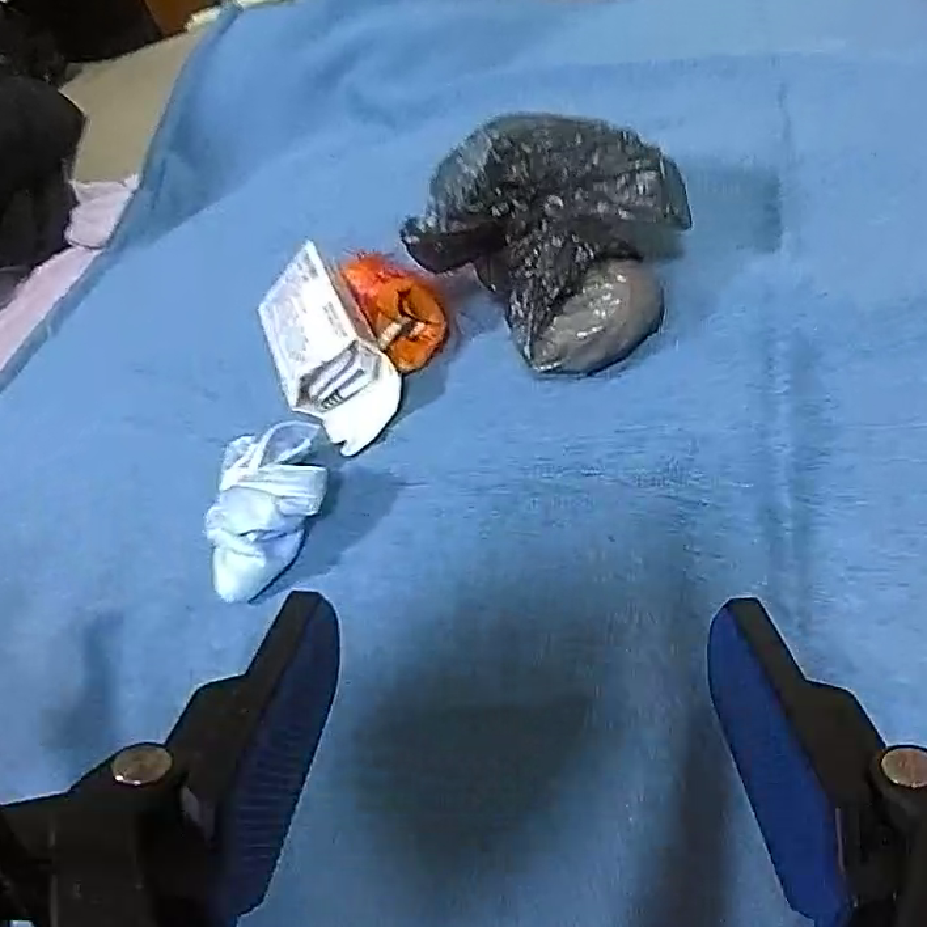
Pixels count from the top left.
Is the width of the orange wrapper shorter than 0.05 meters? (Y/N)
Y
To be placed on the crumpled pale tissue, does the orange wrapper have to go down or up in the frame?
down
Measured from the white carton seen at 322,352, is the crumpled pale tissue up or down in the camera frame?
down
